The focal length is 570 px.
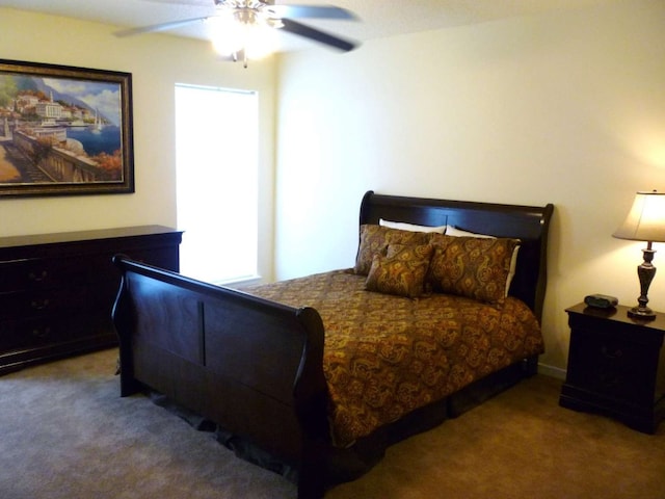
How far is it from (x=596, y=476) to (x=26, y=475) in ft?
8.86

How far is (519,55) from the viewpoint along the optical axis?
3.97m

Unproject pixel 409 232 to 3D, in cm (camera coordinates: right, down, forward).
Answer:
(56, -12, 417)

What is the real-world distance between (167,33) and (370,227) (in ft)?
7.87

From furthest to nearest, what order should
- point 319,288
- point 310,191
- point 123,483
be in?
point 310,191 > point 319,288 > point 123,483

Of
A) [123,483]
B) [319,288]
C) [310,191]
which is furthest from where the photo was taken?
[310,191]

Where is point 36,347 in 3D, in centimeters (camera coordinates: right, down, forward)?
(-203, 67, 393)

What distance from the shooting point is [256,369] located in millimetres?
2660

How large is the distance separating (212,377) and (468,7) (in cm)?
280

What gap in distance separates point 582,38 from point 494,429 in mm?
2513

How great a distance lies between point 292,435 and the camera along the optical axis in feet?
8.29

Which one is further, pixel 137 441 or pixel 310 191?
pixel 310 191

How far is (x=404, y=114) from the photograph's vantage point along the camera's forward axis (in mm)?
4695

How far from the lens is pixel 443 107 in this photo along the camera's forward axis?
14.6ft

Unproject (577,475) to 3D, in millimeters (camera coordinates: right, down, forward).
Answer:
(1187, 1096, 2775)

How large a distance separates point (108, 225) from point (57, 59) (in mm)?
1310

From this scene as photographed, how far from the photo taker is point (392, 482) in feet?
8.73

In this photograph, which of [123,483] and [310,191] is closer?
[123,483]

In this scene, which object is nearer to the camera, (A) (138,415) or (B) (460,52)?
(A) (138,415)

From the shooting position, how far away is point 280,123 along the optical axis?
572cm

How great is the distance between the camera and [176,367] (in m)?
3.17

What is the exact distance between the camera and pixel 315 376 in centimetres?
239

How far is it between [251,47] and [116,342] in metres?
2.60
